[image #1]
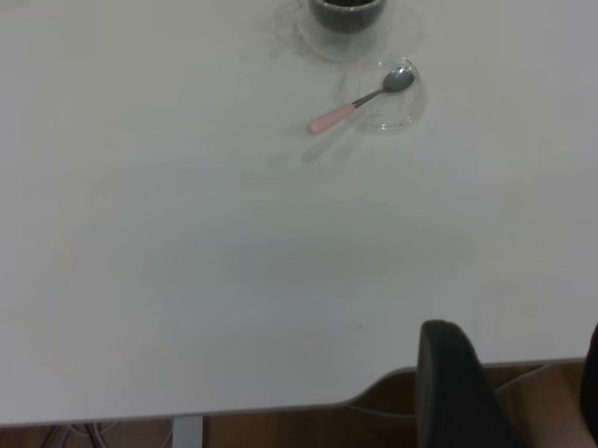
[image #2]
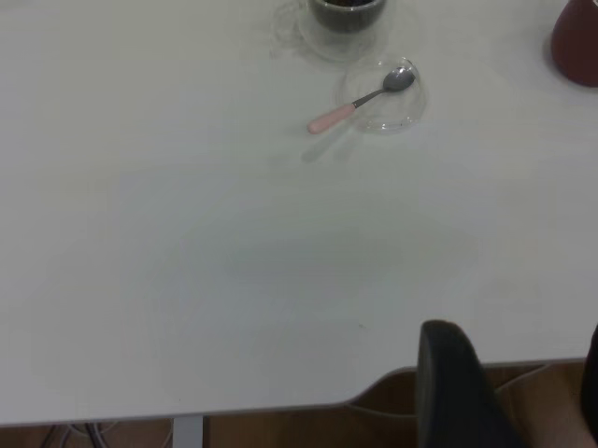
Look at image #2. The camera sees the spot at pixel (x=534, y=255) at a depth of 19.6 inches.
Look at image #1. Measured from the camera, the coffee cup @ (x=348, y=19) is 21.4 inches away.
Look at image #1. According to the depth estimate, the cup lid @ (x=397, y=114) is 22.0 inches from the camera.
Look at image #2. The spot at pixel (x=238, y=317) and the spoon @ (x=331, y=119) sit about 8.3 inches from each other.
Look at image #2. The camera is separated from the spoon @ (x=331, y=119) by 21.7 inches.
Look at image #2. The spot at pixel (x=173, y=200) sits 20.6 inches from the camera.
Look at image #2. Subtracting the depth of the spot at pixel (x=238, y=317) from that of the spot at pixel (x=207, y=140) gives 2.9 inches.
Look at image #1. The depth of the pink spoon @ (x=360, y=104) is 22.2 inches.
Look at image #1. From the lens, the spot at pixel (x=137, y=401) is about 17.7 inches away.
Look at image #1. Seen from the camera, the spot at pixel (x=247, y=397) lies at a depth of 17.7 inches.
